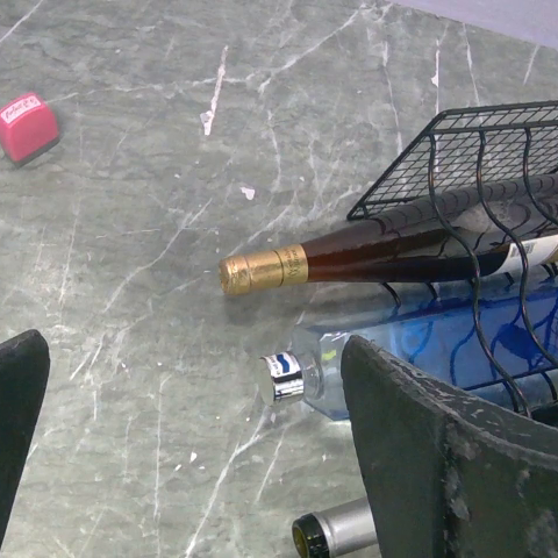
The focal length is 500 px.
**Question:** Suppose the gold foil cap at column 274, row 267 is centered in the frame; which way should the camera turn to center the bottle at column 394, row 249 instead, right or left?
**Answer:** right

**Question:** Reading this photo left to right like a line of text, which comes first, the small pink block at column 24, row 119 or the black cap at column 308, row 534?
**Answer:** the small pink block

**Question:** Which direction, right or left in the image, do you nudge the black cap at column 308, row 534 to move it nearer the bottle at column 394, row 249?
**Answer:** right

**Question:** Answer false or true: the gold foil cap at column 274, row 267 is to the left of the small pink block at column 24, row 119.
**Answer:** false

